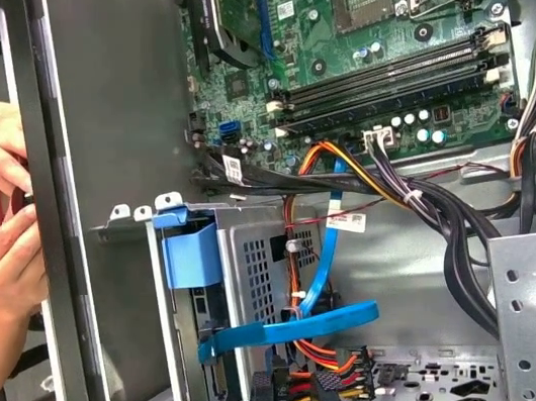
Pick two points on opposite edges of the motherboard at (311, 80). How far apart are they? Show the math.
Actual size ≈ 25.2 cm
Endpoints: (188, 80), (515, 80)
Size in pixels = 515 - 188 = 327 px
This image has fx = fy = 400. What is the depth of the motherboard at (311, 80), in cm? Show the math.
Depth = focal length × actual size / size in pixels = 400 × 25.2 / 327 = 30.8 cm
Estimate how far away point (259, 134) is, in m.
0.33
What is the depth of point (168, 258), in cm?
20.3
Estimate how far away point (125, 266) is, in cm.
26.4
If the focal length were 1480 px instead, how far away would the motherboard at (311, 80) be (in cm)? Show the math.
Depth = focal length × actual size / size in pixels = 1480 × 25.2 / 327 = 114.1 cm
